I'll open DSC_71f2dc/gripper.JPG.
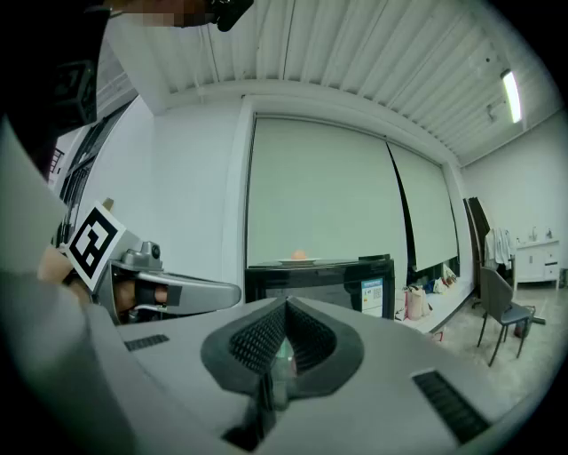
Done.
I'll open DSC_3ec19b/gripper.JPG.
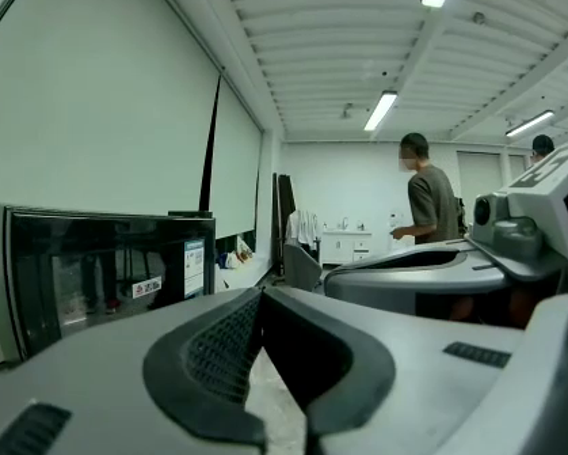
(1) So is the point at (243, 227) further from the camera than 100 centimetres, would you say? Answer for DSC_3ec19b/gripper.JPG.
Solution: Yes.
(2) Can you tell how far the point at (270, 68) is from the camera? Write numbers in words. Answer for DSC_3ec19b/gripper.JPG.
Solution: Two hundred twenty-two centimetres.
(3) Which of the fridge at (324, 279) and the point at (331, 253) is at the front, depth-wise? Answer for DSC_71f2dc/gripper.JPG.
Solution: The fridge at (324, 279).
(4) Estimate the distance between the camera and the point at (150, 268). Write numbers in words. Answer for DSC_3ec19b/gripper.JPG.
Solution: Thirty centimetres.
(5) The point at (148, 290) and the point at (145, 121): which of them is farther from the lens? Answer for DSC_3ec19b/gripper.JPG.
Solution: The point at (145, 121).
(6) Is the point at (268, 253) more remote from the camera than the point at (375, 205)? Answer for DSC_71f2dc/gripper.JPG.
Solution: No.
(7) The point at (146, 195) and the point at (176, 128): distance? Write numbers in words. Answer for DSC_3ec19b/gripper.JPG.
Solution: Sixty centimetres.
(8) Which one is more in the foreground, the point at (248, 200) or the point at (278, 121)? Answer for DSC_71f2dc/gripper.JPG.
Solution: The point at (248, 200).
